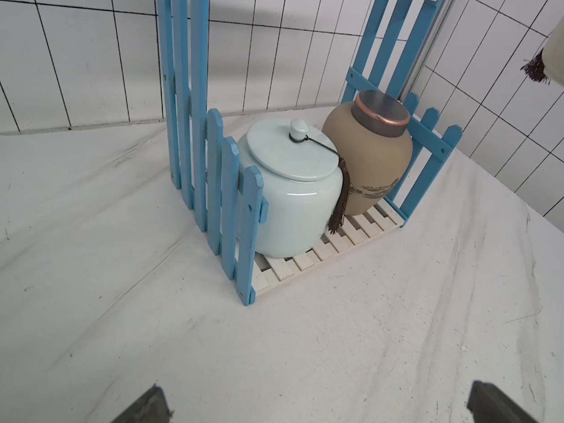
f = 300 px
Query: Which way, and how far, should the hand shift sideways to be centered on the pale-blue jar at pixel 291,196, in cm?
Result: left: 2.0cm
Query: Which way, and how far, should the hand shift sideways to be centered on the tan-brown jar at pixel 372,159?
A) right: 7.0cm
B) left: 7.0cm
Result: A
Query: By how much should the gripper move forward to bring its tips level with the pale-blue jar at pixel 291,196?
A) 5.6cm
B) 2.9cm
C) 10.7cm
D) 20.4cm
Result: D
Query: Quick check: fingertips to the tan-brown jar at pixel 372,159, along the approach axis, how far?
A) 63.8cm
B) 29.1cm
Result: B
